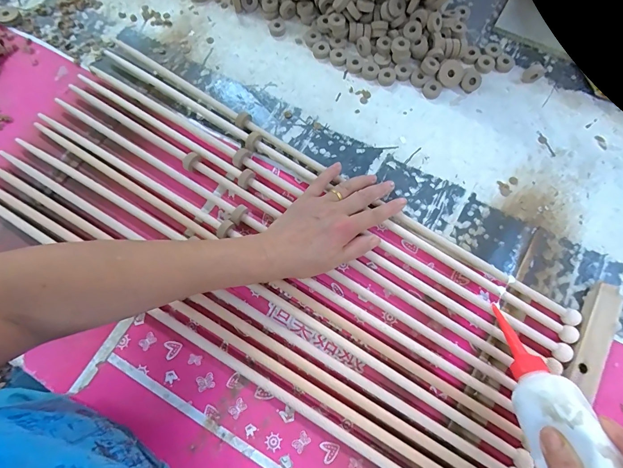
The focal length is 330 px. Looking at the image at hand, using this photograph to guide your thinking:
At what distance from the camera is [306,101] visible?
1.539 ft

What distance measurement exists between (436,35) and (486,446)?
0.510 meters

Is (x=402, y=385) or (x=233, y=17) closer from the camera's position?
(x=402, y=385)

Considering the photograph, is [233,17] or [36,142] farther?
[233,17]

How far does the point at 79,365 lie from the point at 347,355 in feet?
0.982

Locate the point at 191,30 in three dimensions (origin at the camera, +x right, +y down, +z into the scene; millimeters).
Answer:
(-183, -311, 506)

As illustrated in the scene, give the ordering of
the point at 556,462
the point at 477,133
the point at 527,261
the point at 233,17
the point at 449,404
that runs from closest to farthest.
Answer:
the point at 556,462 → the point at 449,404 → the point at 527,261 → the point at 477,133 → the point at 233,17

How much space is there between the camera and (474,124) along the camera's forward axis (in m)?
0.453

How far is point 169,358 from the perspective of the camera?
37.0 cm

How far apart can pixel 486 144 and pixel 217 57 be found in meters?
0.403

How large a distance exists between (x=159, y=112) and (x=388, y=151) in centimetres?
32.4

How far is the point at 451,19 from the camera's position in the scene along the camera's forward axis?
47.5 cm

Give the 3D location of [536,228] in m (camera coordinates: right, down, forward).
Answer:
(0.277, -0.007, 0.409)

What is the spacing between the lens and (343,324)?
0.380 meters

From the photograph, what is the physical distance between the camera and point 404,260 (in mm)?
400

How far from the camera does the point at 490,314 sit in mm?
378

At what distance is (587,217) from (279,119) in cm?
41.4

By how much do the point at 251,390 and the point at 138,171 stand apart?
31.1cm

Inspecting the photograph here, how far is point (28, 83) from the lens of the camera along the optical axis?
0.492 metres

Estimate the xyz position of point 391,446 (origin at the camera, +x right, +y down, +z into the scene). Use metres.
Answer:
(0.081, 0.217, 0.338)

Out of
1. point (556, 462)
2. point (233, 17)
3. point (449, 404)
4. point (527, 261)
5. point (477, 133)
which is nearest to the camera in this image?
point (556, 462)

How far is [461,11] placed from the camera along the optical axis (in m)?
0.497

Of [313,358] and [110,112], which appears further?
[110,112]
